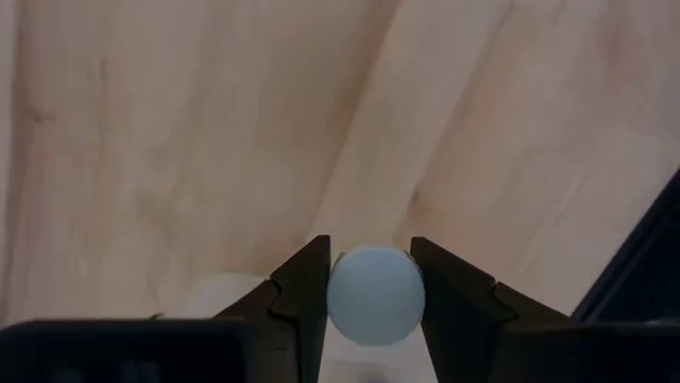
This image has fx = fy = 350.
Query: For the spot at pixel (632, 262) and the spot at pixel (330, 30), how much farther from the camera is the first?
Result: roughly 0.072 m
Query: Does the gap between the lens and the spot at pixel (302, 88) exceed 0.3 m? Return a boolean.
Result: false
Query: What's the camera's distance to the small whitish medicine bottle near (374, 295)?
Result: roughly 0.092 m
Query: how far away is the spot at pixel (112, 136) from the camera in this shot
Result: roughly 0.161 m
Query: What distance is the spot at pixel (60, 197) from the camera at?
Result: roughly 0.166 m
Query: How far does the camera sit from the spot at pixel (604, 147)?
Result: roughly 0.198 m
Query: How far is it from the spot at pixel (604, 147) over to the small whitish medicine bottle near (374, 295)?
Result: roughly 0.187 m
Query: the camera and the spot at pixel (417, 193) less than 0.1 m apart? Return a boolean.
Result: false
